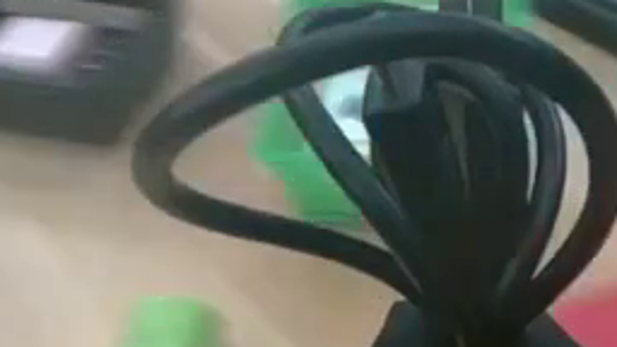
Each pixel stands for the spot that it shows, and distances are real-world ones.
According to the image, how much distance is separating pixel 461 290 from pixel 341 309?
0.801 ft

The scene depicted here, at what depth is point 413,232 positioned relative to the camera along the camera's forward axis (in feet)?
0.317

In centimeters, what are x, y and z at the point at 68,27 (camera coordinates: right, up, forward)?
(-12.8, 7.8, 44.9)

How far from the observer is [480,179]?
9.7 centimetres

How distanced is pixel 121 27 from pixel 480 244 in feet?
1.330

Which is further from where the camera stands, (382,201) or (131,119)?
(131,119)

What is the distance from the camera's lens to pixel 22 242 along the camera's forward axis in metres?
0.383

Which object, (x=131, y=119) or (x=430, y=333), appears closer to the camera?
(x=430, y=333)

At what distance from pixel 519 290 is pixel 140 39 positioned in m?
0.339

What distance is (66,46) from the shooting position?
436mm

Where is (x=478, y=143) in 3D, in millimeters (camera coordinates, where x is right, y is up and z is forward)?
(21, 4, 97)

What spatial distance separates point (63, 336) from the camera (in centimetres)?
34.3

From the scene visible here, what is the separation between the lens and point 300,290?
347 mm

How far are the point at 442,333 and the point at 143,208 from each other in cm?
31.2

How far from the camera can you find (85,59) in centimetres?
44.5

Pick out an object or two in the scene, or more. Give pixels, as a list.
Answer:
- coiled black cable (425, 157)

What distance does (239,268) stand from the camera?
1.180 ft
